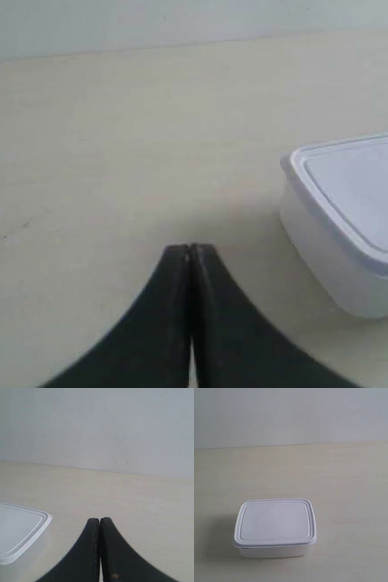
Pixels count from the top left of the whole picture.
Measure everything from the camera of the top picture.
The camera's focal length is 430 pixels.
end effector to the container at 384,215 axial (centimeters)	17
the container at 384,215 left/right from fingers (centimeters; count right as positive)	+13
